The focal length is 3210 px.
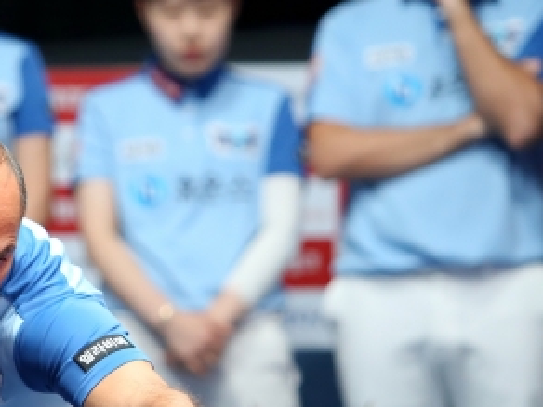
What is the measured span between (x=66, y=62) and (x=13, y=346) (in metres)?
4.64

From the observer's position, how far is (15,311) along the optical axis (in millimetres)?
5143

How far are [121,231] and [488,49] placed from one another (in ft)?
3.99

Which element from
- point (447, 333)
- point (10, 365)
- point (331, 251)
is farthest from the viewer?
point (331, 251)

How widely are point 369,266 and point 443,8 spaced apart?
66 cm

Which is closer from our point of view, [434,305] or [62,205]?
[434,305]

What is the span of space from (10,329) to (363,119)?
9.98ft

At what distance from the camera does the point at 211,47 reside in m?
8.36

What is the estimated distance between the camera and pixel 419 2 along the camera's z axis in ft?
26.8

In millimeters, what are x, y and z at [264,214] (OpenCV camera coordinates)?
(-17, 29, 8254)

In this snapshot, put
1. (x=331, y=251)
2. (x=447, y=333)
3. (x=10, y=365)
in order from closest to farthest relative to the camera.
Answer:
(x=10, y=365)
(x=447, y=333)
(x=331, y=251)

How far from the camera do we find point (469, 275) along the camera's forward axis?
7.79 metres

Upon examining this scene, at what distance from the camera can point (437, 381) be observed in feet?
25.4

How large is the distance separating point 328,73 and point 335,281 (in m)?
0.55

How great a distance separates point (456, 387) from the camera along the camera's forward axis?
25.3 ft

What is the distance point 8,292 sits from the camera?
5165 mm

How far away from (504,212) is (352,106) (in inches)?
22.1

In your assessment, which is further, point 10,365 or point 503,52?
point 503,52

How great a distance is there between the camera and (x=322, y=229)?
30.0ft

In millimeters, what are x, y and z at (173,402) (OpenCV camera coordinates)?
(-141, 287, 4635)

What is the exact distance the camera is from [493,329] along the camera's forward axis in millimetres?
7631

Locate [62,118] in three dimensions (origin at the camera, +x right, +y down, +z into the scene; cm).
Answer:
(-61, -25, 935)

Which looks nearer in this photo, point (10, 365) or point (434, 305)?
point (10, 365)
